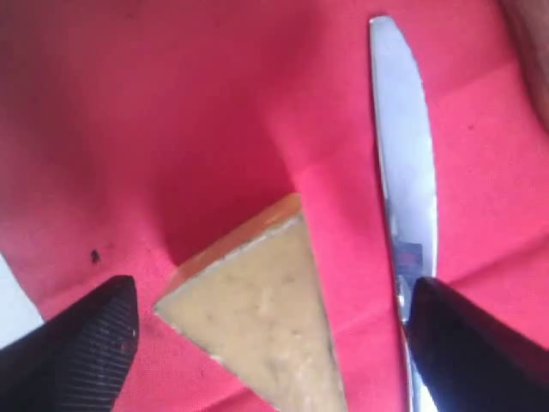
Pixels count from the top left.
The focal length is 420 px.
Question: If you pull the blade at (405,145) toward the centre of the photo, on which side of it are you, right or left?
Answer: left

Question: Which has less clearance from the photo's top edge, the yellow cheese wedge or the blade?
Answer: the blade

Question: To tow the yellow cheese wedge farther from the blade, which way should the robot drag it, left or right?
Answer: left

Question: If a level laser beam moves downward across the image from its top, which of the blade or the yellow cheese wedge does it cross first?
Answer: the blade

